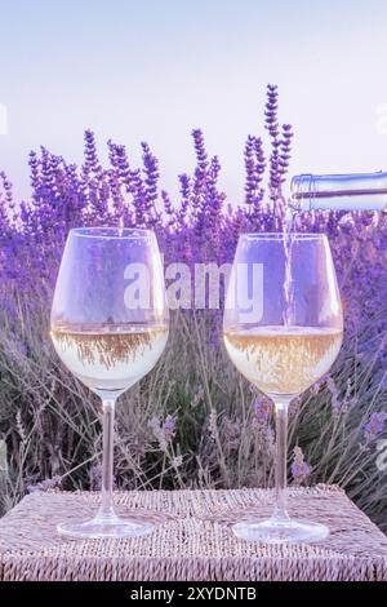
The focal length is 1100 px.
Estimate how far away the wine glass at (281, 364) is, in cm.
102.2
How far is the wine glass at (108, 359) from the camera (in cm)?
100.0
